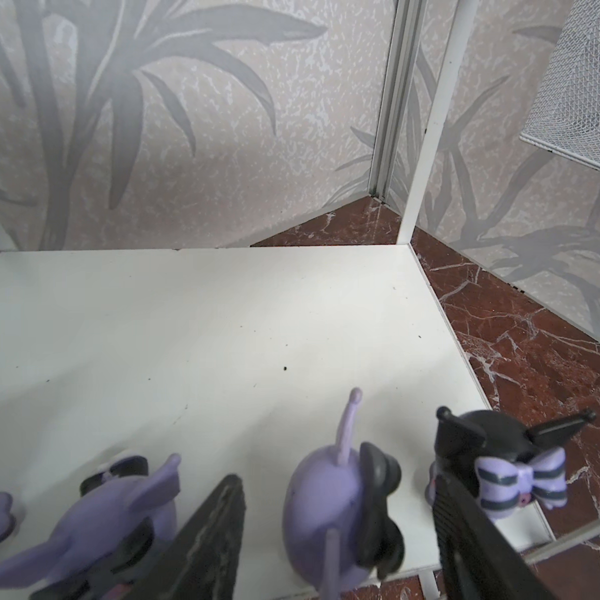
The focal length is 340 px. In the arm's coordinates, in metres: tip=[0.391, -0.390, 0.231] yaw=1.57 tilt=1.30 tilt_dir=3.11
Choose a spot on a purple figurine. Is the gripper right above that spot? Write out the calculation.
Purple figurine: pixel (323, 504)
Where the gripper would land: (336, 493)
Error right in the picture ≈ -0.004 m
Error up in the picture ≈ -0.002 m
Picture right, in the arm's axes = (cos(yaw), sin(yaw)) = (cos(1.57), sin(1.57)) = (0.001, 1.000)
Picture up, in the arm's axes = (-sin(yaw), cos(yaw)) = (-1.000, 0.001)
Move = error right × picture right + error up × picture up = -0.004 × (0.001, 1.000) + (-0.002) × (-1.000, 0.001) = (0.002, -0.004) m
Target = tip + move = (0.391, -0.390) + (0.002, -0.004) = (0.393, -0.394) m
Length of the move = √(0.002² + (-0.004)²) = 0.004 m
Lined up (within 0.02 m)? 0.004 < 0.02, so yes
